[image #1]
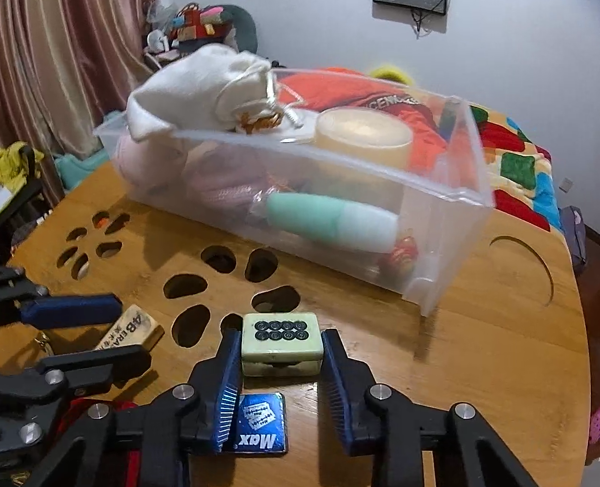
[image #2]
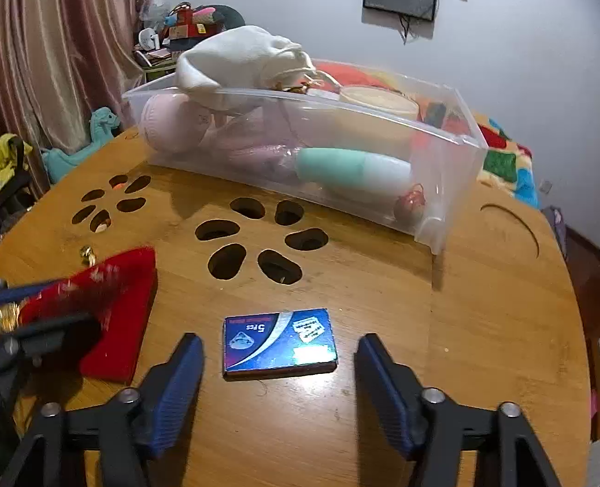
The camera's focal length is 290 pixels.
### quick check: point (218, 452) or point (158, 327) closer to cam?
Point (218, 452).

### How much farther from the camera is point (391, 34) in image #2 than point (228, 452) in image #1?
45.9 inches.

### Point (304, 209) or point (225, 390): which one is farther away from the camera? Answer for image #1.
Point (304, 209).

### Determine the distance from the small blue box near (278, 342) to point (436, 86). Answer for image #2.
10.4 inches.

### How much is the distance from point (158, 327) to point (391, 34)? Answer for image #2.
70.9 inches.

